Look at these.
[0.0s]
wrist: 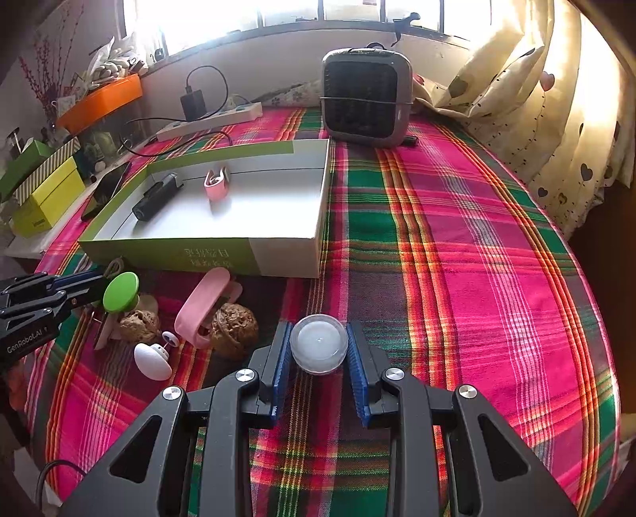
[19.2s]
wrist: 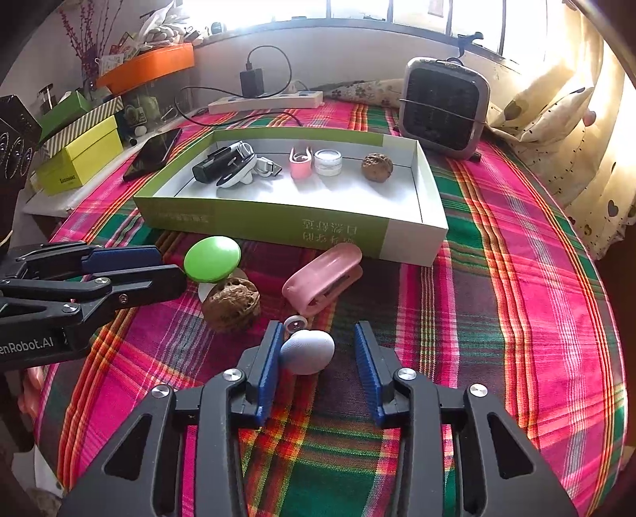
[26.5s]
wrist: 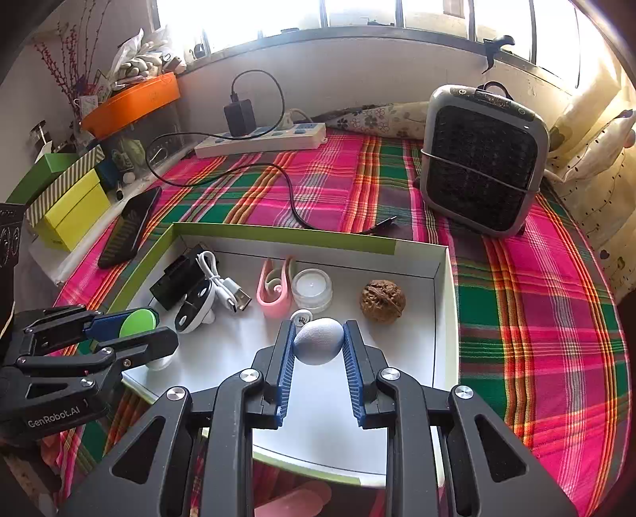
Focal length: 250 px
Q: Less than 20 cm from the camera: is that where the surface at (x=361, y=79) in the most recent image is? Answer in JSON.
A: {"result": false}
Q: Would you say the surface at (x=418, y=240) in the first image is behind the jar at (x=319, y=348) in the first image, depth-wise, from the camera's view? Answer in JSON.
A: {"result": true}
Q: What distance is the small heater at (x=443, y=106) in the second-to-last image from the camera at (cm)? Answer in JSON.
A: {"result_cm": 22.7}
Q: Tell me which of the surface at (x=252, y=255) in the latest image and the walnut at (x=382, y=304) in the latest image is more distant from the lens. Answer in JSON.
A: {"result": "surface at (x=252, y=255) in the latest image"}
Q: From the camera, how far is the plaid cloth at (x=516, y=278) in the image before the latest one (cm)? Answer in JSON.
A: {"result_cm": 14.7}
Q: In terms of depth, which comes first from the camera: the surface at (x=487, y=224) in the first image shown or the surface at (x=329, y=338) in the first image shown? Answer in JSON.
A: {"result": "surface at (x=329, y=338) in the first image shown"}
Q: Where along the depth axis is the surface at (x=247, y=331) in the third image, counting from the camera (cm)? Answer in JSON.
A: {"result_cm": 16.4}
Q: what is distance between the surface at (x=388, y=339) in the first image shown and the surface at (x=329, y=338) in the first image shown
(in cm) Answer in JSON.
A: {"result_cm": 3.9}
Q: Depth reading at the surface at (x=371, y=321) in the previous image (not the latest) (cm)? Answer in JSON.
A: {"result_cm": 13.4}
